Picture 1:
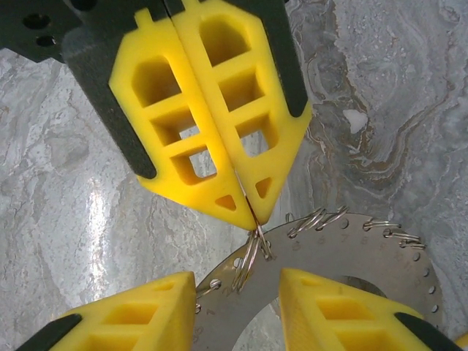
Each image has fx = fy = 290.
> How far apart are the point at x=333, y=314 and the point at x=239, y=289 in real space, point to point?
Approximately 4.0cm.
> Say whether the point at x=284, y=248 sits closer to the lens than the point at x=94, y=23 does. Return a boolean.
false
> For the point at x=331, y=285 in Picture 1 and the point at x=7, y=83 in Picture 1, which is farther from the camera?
The point at x=7, y=83 in Picture 1 is more distant.
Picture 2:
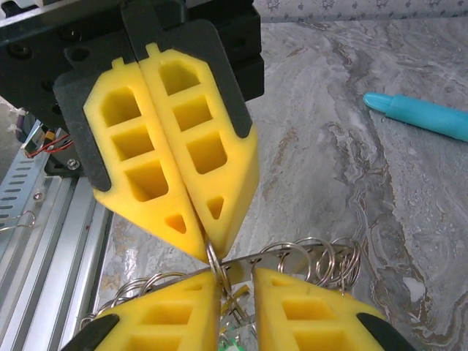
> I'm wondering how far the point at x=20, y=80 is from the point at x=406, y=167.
About 37.9cm.
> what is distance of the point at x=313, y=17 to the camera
58.8cm, roughly.
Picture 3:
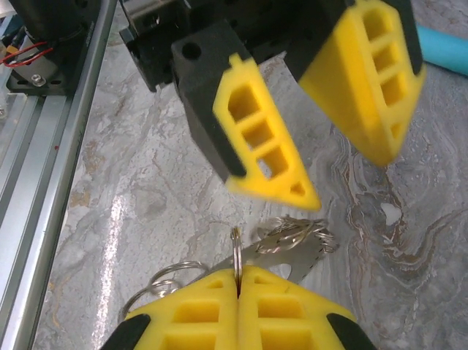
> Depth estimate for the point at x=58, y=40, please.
Approximately 32.9cm.
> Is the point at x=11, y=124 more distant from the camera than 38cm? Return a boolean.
false
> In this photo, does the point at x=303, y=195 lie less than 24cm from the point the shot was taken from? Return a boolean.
true
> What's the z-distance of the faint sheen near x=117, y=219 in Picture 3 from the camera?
About 24.7cm.
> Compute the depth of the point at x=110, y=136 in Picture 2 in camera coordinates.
Close to 8.3cm.
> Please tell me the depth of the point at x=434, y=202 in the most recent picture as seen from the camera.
About 26.6cm.
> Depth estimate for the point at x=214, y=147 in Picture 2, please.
8.8cm or so.
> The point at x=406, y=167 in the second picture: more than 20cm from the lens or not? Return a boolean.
true
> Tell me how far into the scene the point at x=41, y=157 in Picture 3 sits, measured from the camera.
27.5cm or so.
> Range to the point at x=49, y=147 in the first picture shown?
Estimated at 21.1cm.
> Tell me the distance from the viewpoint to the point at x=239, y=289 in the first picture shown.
Approximately 10.5cm.
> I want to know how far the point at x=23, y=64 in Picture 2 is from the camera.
The point at x=23, y=64 in Picture 2 sits about 9.4cm away.
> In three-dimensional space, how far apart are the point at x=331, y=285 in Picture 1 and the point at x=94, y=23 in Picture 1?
Around 8.7cm.
